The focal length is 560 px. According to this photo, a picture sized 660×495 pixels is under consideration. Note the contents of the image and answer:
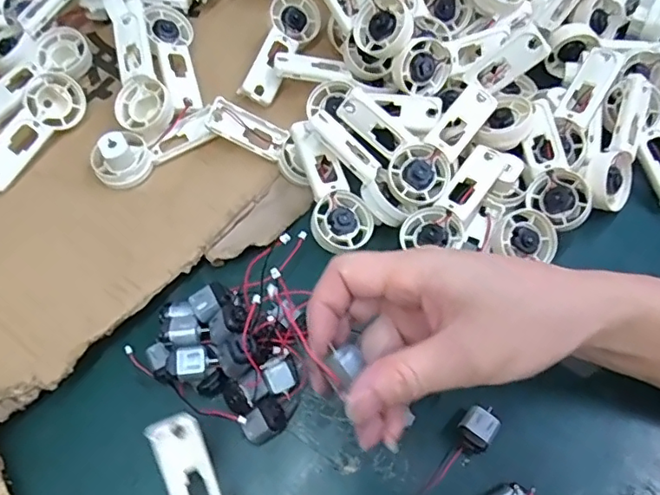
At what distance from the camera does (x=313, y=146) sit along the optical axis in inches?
14.59

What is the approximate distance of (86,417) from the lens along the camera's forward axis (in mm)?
334

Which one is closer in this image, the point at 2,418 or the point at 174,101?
the point at 2,418

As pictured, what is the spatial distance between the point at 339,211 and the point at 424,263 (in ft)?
0.394

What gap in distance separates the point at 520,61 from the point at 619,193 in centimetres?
11.3

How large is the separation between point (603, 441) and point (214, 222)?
278 mm

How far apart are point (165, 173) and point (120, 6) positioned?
0.447 ft

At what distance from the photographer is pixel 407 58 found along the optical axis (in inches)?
14.97

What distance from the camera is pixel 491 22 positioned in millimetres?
402

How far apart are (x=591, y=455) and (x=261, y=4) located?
0.412 meters

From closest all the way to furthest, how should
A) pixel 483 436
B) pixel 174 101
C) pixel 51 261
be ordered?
1. pixel 483 436
2. pixel 51 261
3. pixel 174 101

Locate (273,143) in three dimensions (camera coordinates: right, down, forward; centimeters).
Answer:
(-4.1, -7.5, 40.0)

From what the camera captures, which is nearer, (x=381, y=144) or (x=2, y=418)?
(x=2, y=418)

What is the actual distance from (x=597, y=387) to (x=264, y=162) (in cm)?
26.3

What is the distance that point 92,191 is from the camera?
384 mm

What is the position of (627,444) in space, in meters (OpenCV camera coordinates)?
(0.177, 0.117, 0.336)

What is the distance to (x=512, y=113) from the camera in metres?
0.385

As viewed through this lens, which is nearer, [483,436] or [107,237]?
[483,436]

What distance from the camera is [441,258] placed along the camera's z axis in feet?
0.850

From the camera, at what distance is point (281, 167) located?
0.395 meters

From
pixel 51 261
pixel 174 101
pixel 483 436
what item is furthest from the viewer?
pixel 174 101

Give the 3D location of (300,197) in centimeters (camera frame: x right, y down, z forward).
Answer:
(-2.1, -3.6, 39.9)

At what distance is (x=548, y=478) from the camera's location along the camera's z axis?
33.1 centimetres
